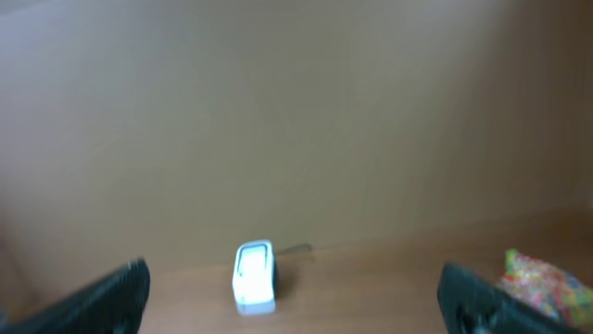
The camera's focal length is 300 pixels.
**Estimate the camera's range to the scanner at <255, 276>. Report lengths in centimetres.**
Close to 67.3 centimetres.

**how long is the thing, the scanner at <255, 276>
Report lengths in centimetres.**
About 16.9 centimetres.

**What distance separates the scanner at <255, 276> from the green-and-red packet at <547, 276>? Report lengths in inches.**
It's about 21.7 inches.

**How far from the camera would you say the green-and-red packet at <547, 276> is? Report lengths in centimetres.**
51.5 centimetres from the camera.

